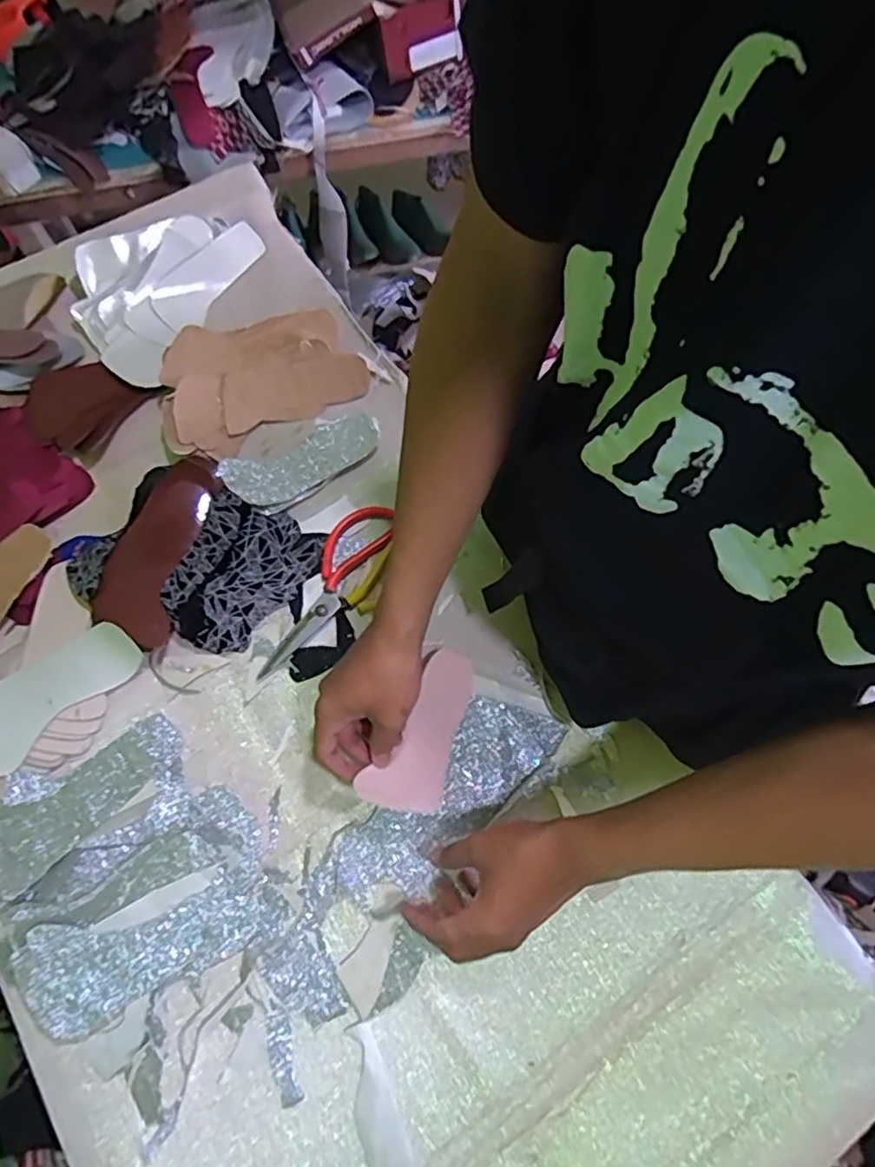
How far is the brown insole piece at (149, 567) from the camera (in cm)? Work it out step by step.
Edge pixels: (203, 459), (138, 647)
Actual size ≈ 19.6 cm
Apparent size = √((203 − 138)² + (647 − 459)²) = 199 px
Focal length ≈ 640 px
Distance from the camera = focal length × actual size ÷ apparent size = 640 × 19.6 ÷ 199 = 63.0 cm
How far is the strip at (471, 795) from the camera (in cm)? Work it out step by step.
Edge pixels: (529, 710), (325, 913)
Actual size ≈ 25.9 cm
Apparent size = √((529 − 325)² + (913 − 710)²) = 288 px
Distance from the camera = focal length × actual size ÷ apparent size = 640 × 25.9 ÷ 288 = 57.6 cm
